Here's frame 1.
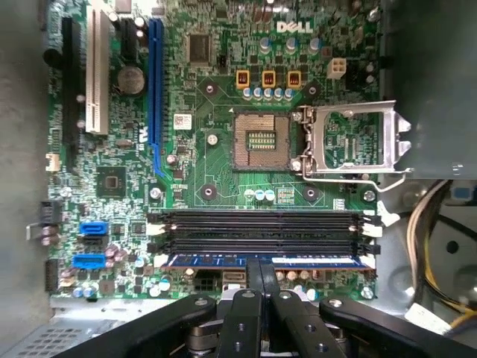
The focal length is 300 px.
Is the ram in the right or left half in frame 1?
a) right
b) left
a
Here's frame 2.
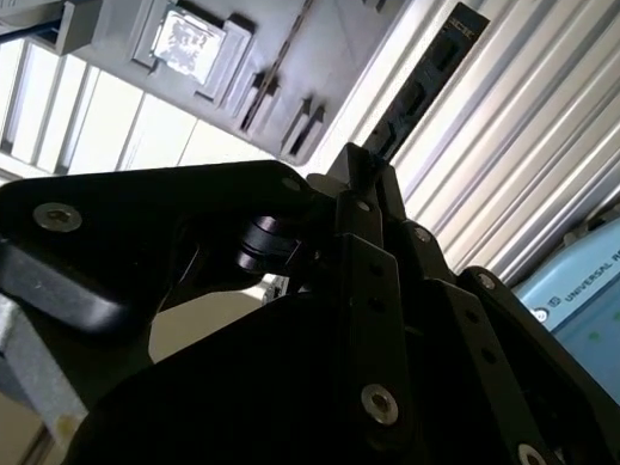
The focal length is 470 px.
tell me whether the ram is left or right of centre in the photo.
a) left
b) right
b
